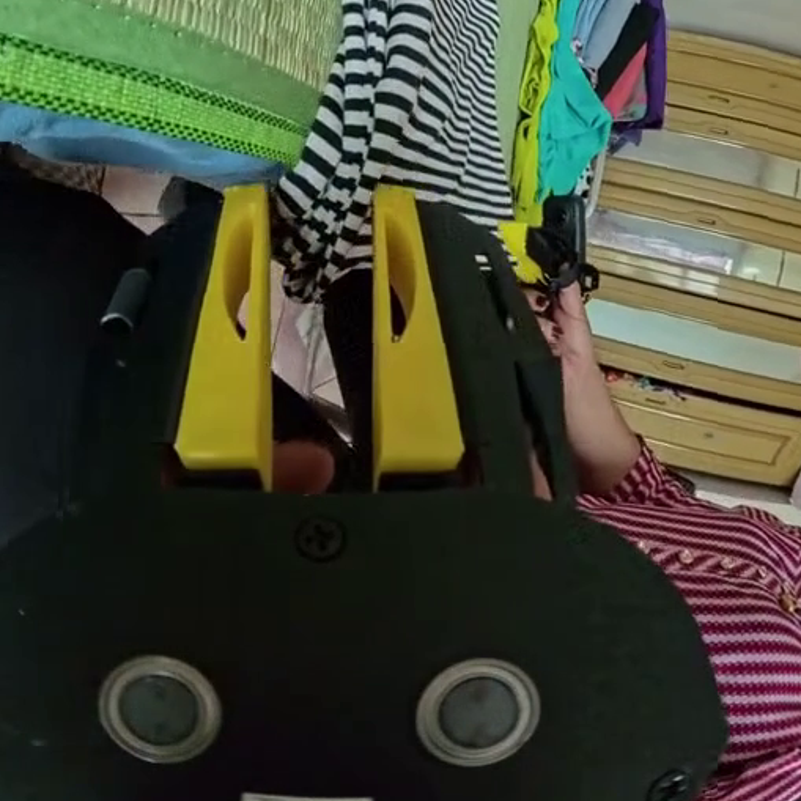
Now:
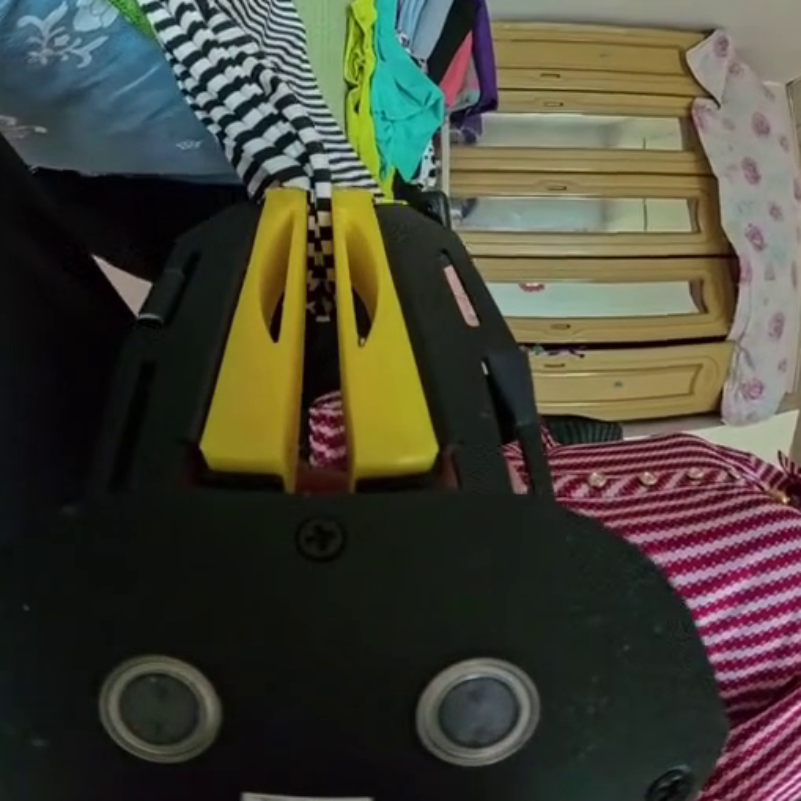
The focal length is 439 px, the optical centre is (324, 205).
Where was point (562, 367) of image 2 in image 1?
[662, 405]
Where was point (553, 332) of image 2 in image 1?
[664, 369]
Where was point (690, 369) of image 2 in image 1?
[778, 439]
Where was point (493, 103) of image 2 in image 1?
[658, 120]
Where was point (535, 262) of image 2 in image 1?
[665, 293]
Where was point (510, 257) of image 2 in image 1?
[642, 282]
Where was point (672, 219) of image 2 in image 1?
out of view
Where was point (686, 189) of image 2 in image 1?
out of view
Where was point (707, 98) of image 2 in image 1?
out of view
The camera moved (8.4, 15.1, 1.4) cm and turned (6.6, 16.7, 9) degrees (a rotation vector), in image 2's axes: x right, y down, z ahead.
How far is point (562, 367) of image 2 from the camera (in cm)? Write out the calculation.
In image 1: (662, 405)
Lens distortion: too large to triangulate
Depth by eye ≈ 202.8 cm
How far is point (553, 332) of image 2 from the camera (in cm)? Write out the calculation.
In image 1: (664, 369)
Lens distortion: too large to triangulate
Depth by eye ≈ 206.3 cm
